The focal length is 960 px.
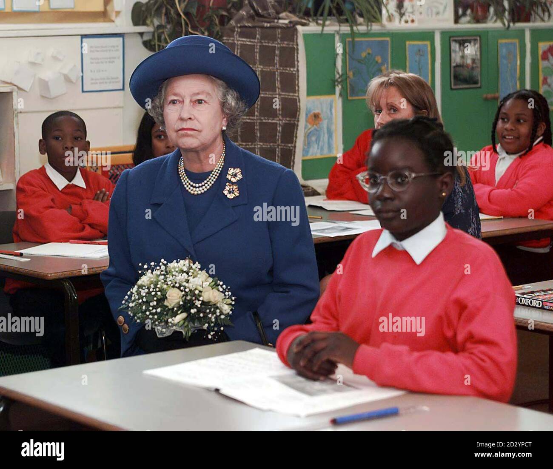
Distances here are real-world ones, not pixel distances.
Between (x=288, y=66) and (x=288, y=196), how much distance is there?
358cm

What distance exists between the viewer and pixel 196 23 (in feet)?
21.1

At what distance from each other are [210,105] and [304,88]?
358 centimetres

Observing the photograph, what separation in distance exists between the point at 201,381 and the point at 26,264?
7.27ft

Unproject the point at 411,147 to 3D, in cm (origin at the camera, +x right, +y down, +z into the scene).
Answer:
(31, -20, 220)

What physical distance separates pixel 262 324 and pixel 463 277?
1148mm

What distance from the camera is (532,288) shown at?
12.0 ft

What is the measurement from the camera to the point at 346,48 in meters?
7.03

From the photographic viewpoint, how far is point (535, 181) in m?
5.35

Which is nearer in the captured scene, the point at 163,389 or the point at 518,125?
the point at 163,389

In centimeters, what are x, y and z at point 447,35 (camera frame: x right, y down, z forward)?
(138, -160, 773)

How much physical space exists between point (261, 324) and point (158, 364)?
2.76 feet

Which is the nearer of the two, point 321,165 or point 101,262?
point 101,262

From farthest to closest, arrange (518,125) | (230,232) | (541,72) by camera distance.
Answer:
(541,72), (518,125), (230,232)

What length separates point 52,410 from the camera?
2016mm

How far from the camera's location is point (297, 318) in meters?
3.18

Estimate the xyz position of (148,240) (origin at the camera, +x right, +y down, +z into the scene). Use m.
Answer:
(-0.43, 0.02, 3.22)

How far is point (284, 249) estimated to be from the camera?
3217 millimetres

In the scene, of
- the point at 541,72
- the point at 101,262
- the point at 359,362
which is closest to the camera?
the point at 359,362

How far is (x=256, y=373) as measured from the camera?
2180 mm

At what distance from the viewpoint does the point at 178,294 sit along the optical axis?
277 cm

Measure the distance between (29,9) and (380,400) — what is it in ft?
14.9

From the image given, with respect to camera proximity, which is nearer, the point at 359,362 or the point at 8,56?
the point at 359,362
